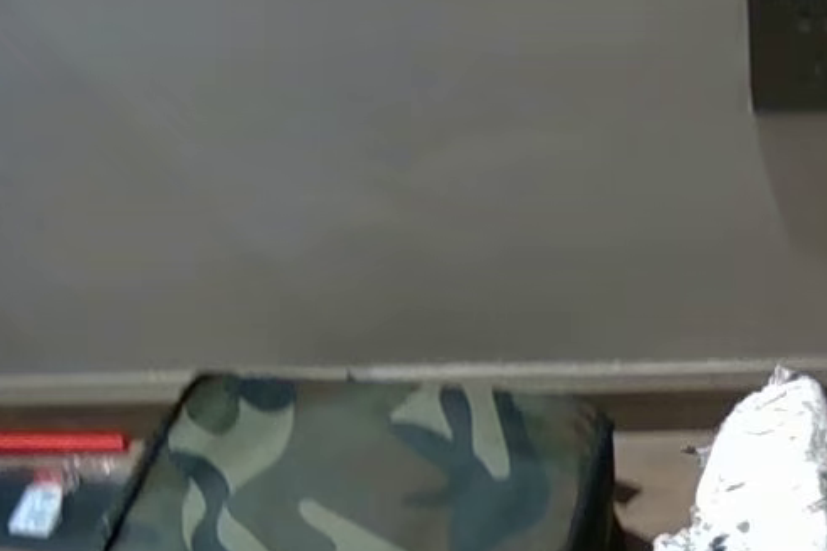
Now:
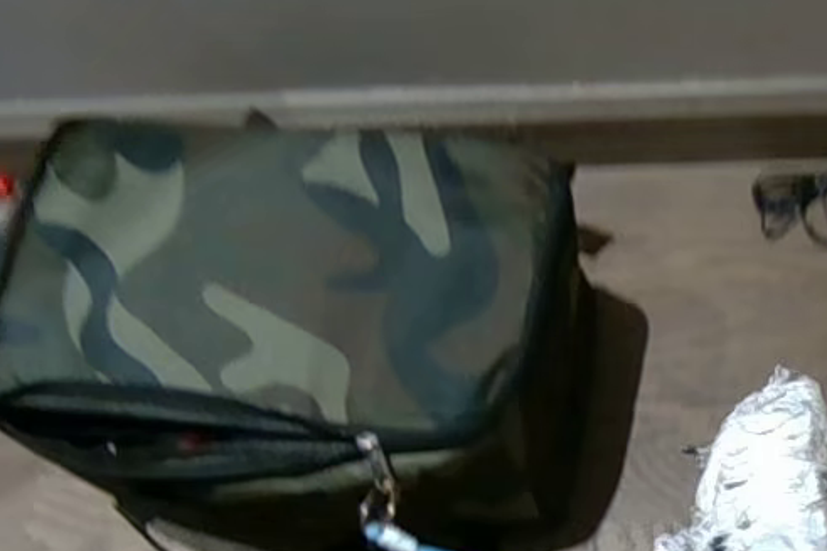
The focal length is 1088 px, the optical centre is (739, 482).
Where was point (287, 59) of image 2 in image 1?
[379, 339]
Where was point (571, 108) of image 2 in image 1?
[611, 381]
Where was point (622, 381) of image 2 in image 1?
out of view
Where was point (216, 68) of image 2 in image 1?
[320, 345]
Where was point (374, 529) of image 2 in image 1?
out of view
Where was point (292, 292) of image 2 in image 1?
[374, 507]
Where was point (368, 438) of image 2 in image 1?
out of view
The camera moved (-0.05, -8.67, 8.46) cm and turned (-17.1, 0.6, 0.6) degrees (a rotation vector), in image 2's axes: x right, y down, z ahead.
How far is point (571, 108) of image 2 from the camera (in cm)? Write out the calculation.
Same point in image 1: (611, 381)
Lens distortion: small
Without the rotation = (611, 381) rotated by (17.1, -0.6, -0.6) degrees = (586, 35)
Parallax in y = 35 − 108 = -73 px
Pixels from centre = 35 − 482 = -447 px
Depth = (focal length × move down − pixels from centre × move ahead) ÷ parallax = (1088 × (-8.67) − (-447) × 8.46) ÷ (-73) = (-9432.96 − (-3781.62)) ÷ (-73) = -5651.34 ÷ (-73) = 77.4 cm
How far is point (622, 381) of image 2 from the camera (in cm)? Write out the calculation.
Same point in image 1: out of view, so can't triangulate
Estimated depth ≈ 76.8 cm
